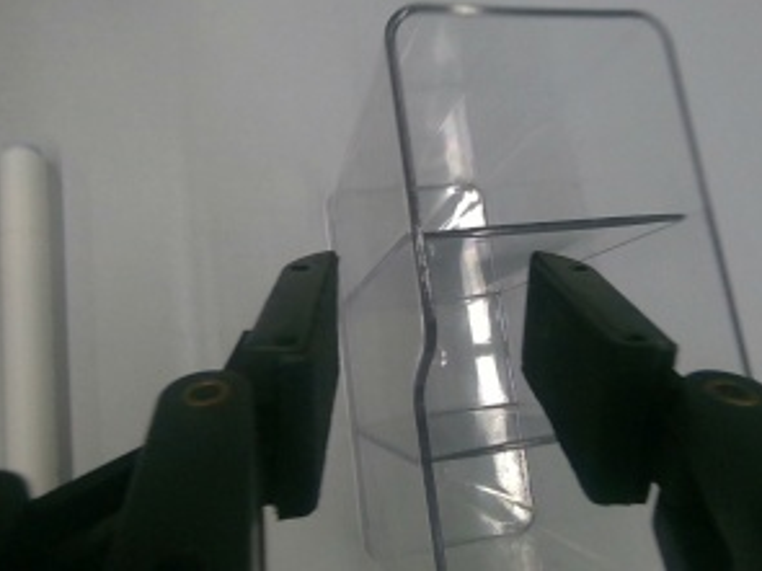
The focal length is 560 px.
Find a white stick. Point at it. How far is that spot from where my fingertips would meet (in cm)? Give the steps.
Where the fingertips would meet: at (415, 293), depth ≈ 11.2 cm
White stick: at (27, 316), depth ≈ 16.4 cm
Forward = object depth − fingertip depth = 16.4 − 11.2 = 5.2 cm
Right of the fingertips ≈ -11.0 cm
Down from the fingertips ≈ 1.0 cm
Total distance = √(forward² + right² + down²) = √(5.2² + (-11.0)² + 1.0²) = 12.2 cm
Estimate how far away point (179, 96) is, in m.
0.201
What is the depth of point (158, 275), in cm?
18.6
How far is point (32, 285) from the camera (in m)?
0.167
